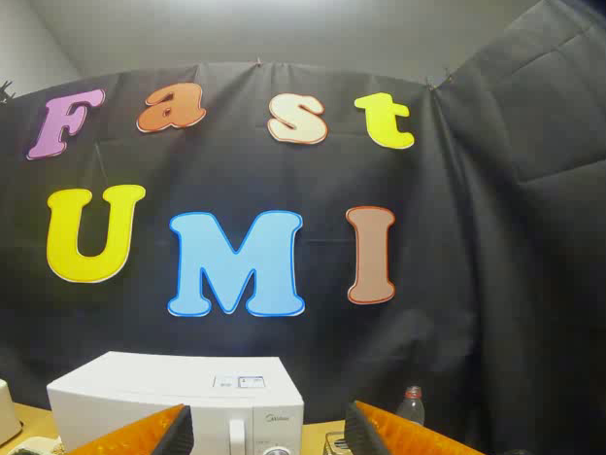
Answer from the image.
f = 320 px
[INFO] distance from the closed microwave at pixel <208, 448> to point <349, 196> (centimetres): 74.7
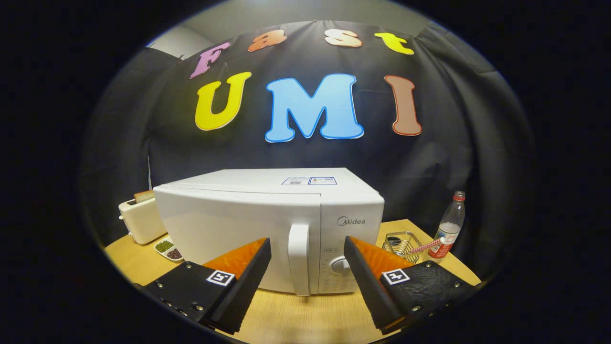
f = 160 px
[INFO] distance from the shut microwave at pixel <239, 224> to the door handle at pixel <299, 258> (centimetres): 8.2
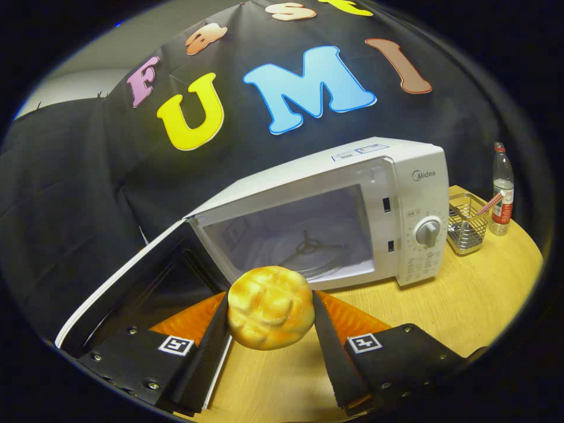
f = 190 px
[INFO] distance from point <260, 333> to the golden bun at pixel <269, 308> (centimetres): 2.1
